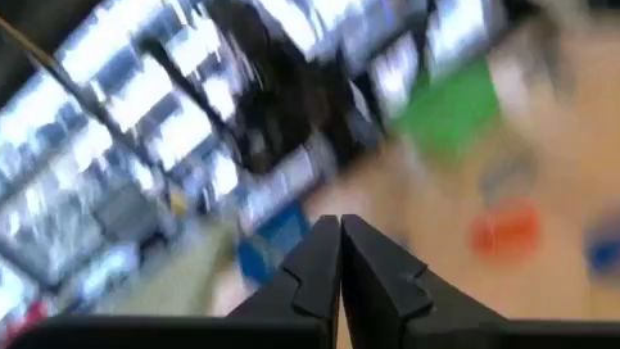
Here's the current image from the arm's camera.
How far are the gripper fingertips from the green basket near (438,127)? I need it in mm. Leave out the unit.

435

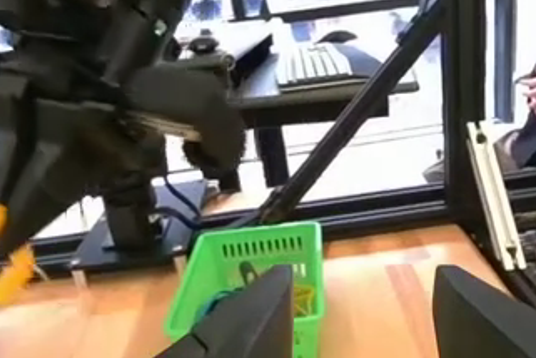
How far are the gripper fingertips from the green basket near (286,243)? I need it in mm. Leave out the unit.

399

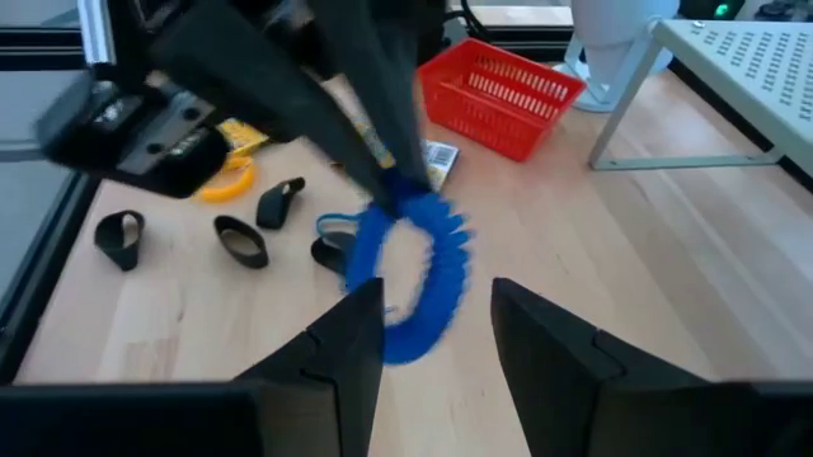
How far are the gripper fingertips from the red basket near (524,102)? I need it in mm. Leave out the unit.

432

